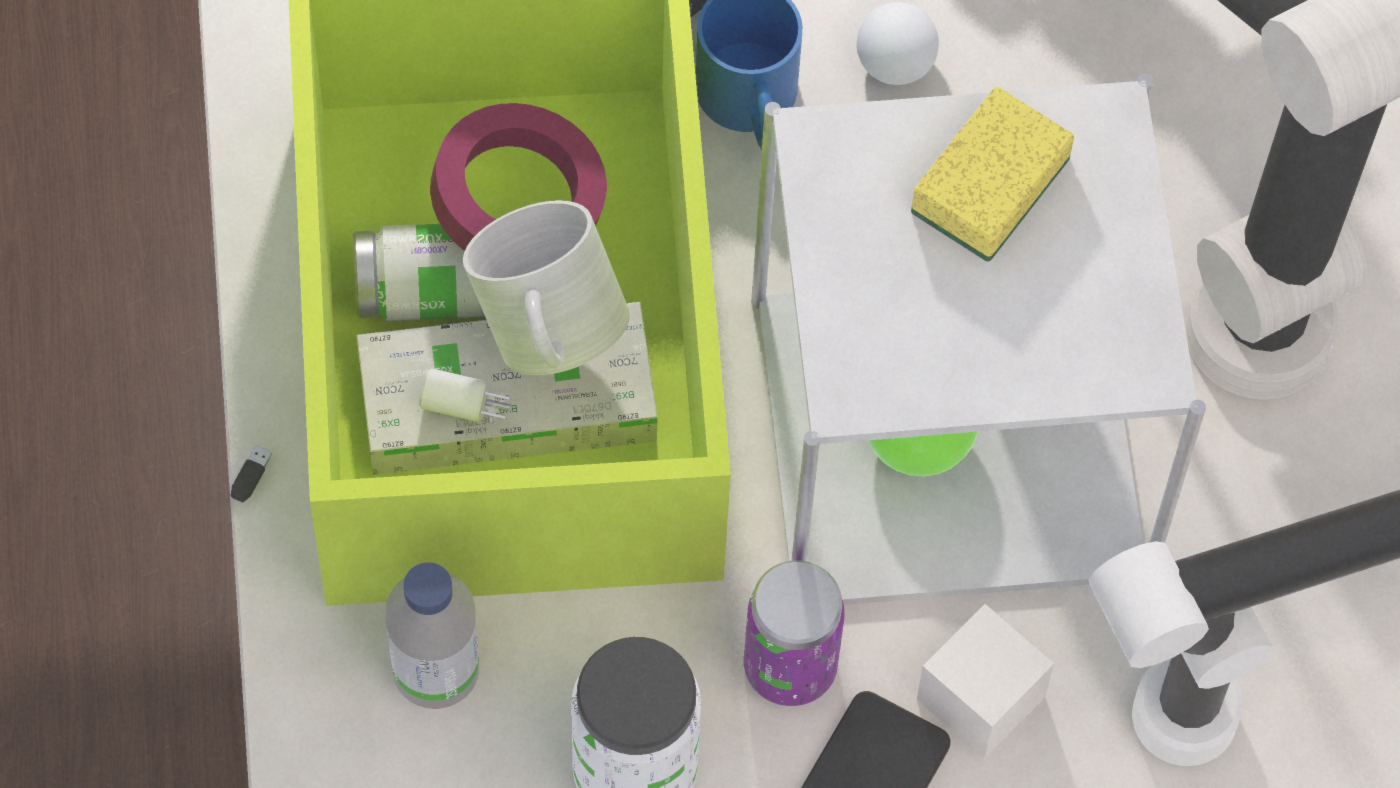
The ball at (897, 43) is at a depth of 2.92 m.
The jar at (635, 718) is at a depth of 2.61 m.
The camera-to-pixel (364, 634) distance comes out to 2.78 m.
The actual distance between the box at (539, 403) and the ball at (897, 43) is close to 0.36 m.
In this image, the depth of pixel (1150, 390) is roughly 2.57 m.
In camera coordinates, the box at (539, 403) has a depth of 2.81 m.
